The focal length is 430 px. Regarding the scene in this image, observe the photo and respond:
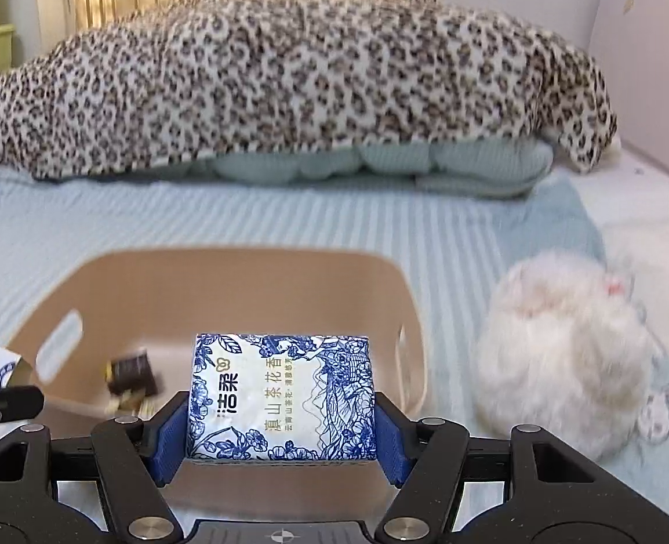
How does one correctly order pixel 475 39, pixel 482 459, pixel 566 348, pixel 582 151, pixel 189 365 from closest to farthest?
1. pixel 482 459
2. pixel 566 348
3. pixel 189 365
4. pixel 475 39
5. pixel 582 151

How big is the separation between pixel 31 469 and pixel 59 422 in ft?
0.628

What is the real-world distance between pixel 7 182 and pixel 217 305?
0.770 metres

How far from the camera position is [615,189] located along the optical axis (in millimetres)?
671

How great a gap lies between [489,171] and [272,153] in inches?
15.79

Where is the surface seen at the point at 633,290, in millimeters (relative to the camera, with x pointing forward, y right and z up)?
(477, 401, -16)

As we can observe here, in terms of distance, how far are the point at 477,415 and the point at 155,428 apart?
0.316m

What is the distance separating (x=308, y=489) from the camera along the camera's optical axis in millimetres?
232

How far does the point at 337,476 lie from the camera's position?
0.223 meters

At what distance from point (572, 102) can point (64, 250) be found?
909 millimetres

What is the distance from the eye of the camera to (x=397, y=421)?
10.5cm

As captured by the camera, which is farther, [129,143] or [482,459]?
[129,143]

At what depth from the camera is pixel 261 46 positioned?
2.233 feet

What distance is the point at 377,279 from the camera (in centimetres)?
36.2

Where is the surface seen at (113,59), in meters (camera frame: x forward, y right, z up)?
(0.729, -0.435, 0.448)

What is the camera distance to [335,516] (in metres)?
0.253

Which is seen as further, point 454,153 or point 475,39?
point 454,153

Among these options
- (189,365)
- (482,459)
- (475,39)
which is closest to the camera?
(482,459)

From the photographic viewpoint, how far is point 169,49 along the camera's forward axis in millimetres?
701

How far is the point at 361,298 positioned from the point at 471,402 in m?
0.135

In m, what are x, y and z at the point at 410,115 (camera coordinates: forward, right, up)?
(0.695, 0.133, 0.264)

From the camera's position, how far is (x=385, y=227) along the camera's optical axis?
65.6 cm

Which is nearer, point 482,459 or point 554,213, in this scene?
point 482,459
